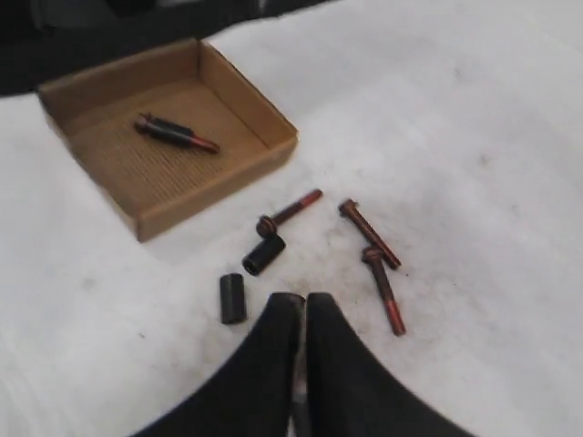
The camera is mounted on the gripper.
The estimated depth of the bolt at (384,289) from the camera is 35.9 centimeters.
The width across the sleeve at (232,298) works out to 1.8 centimeters.
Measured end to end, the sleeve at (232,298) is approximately 3.6 centimeters.
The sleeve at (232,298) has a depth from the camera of 32.0 centimeters.
